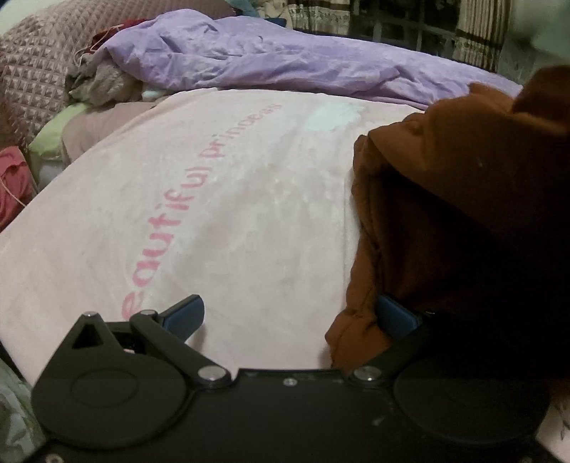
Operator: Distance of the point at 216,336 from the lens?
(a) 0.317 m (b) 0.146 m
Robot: (b)
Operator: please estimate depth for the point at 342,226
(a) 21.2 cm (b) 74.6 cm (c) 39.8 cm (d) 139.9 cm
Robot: (a)
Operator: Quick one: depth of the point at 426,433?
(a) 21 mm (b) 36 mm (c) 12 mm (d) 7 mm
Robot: (b)
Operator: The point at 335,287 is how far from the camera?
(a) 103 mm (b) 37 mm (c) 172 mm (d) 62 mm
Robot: (c)
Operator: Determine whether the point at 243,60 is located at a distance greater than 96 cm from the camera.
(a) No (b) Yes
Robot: (a)
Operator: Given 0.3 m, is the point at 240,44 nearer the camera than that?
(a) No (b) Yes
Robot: (a)
